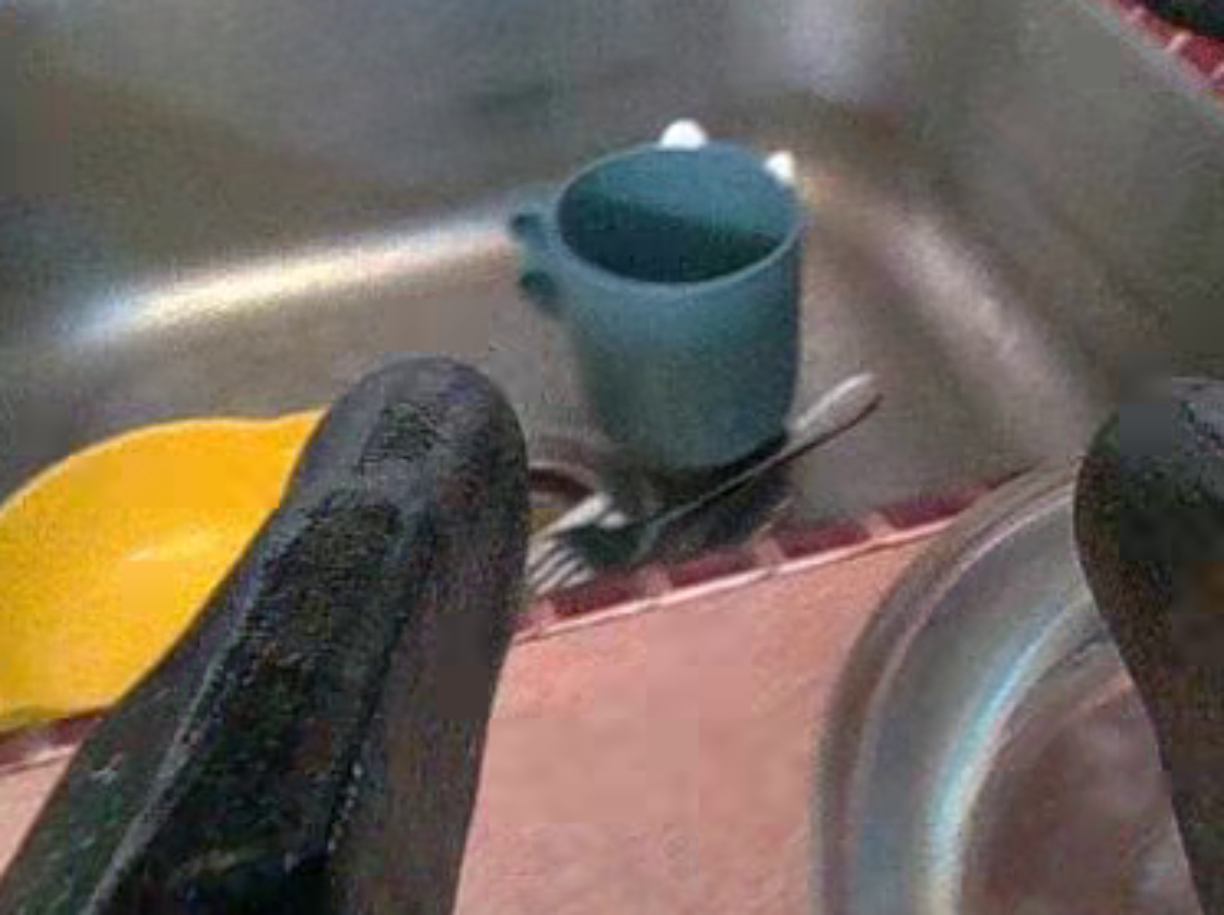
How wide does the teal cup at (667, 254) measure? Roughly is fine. approx. 8 cm
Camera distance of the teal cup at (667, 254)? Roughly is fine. approx. 46 cm
